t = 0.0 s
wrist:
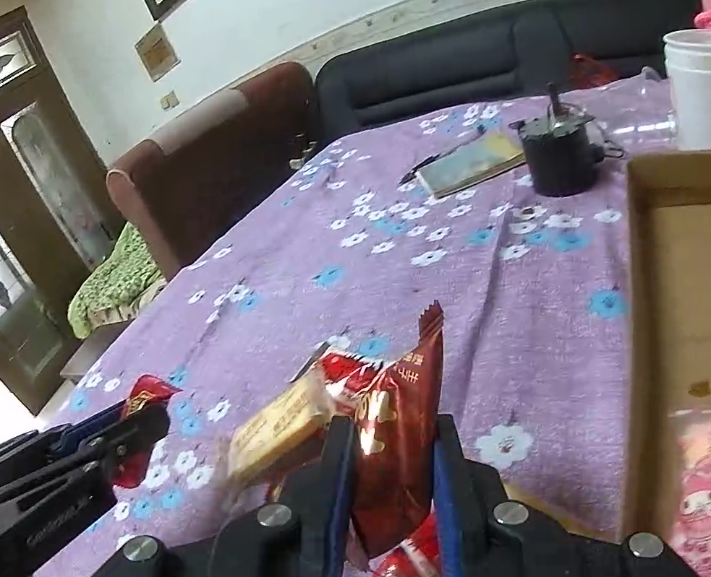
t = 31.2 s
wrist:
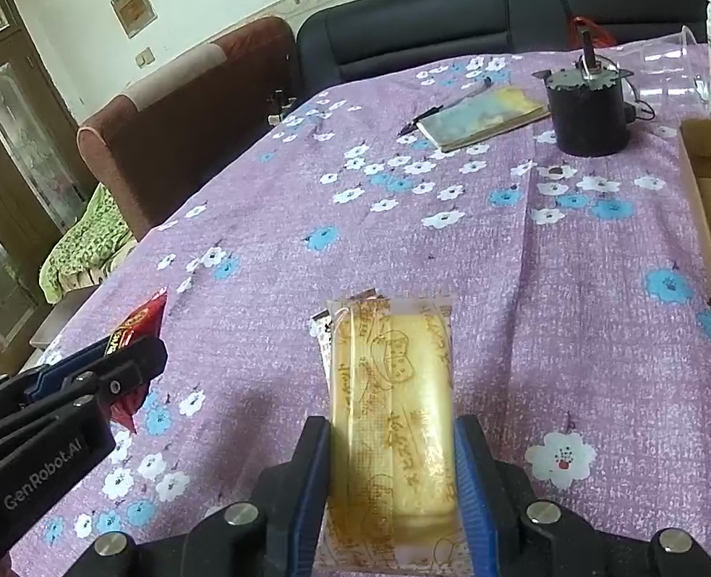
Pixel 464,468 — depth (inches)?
around 3.7 inches
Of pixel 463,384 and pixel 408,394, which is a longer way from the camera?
pixel 463,384
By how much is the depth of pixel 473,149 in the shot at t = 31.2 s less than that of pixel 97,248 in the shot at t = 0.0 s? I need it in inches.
103.9 inches
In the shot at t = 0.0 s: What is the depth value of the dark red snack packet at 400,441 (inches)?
around 4.2 inches
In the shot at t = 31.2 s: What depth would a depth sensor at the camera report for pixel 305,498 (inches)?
around 3.4 inches
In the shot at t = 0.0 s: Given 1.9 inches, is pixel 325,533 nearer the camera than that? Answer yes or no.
no
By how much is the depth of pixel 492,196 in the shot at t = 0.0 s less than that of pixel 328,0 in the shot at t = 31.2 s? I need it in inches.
46.1 inches
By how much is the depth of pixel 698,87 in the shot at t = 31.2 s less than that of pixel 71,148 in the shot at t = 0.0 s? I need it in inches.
97.2 inches
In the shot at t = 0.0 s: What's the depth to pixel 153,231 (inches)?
around 53.0 inches
